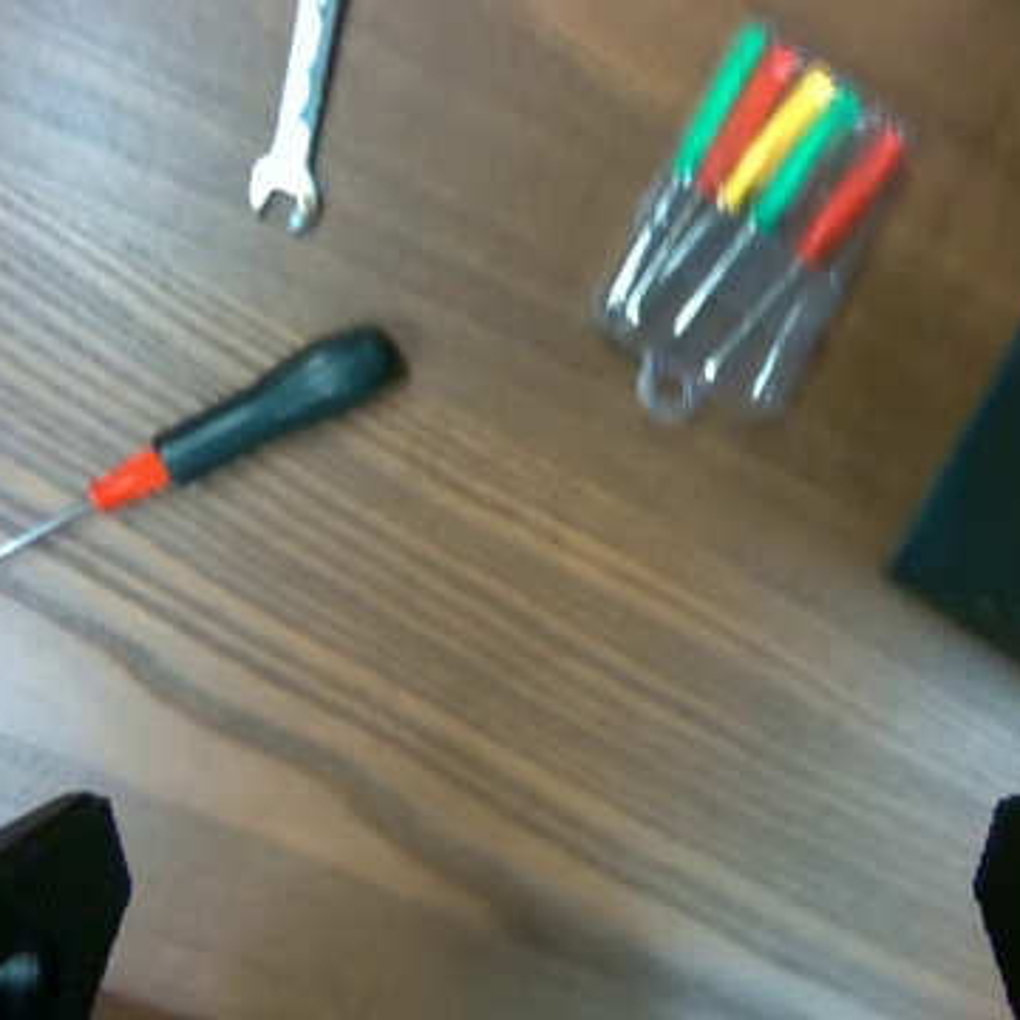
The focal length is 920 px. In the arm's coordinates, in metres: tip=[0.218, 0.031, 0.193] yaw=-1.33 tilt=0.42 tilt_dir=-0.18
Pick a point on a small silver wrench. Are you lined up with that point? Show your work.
Small silver wrench: at (284, 168)
Going straight down, the gripper lands at: (441, 571)
Gap right in the image ≈ -0.048 m
Gap up in the image ≈ 0.124 m
Image right, in the arm's axes = (cos(yaw), sin(yaw)) = (cos(-1.33), sin(-1.33)) = (0.238, -0.971)
Image up, in the arm's axes = (-sin(yaw), cos(yaw)) = (0.971, 0.238)
Move = gap right × image right + gap up × image up = -0.048 × (0.238, -0.971) + 0.124 × (0.971, 0.238) = (0.109, 0.076) m
Target = tip + move = (0.218, 0.031) + (0.109, 0.076) = (0.327, 0.107) m
Length of the move = √(0.109² + 0.076²) = 0.133 m
Lined up (within 0.02 m)? 0.133 ≥ 0.02, so no
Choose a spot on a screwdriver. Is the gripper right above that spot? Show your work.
Screwdriver: at (335, 372)
Going straight down, the gripper lands at: (441, 571)
Gap right in the image ≈ -0.032 m
Gap up in the image ≈ 0.061 m
Image right, in the arm's axes = (cos(yaw), sin(yaw)) = (cos(-1.33), sin(-1.33)) = (0.238, -0.971)
Image up, in the arm's axes = (-sin(yaw), cos(yaw)) = (0.971, 0.238)
Move = gap right × image right + gap up × image up = -0.032 × (0.238, -0.971) + 0.061 × (0.971, 0.238) = (0.052, 0.046) m
Target = tip + move = (0.218, 0.031) + (0.052, 0.046) = (0.270, 0.077) m
Length of the move = √(0.052² + 0.046²) = 0.069 m
Lined up (within 0.02 m)? 0.069 ≥ 0.02, so no
